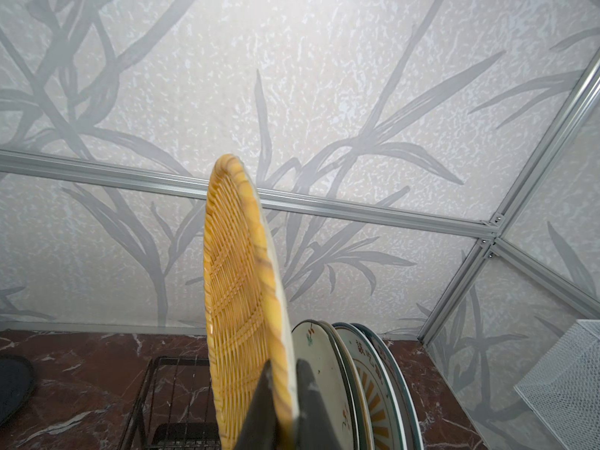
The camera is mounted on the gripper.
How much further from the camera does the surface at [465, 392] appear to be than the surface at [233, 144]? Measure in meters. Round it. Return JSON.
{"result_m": 0.25}
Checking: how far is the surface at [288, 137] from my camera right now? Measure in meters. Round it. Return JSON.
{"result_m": 0.50}
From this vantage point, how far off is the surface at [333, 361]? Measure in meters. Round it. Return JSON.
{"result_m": 0.25}
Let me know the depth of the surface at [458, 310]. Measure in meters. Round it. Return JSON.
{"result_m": 0.78}
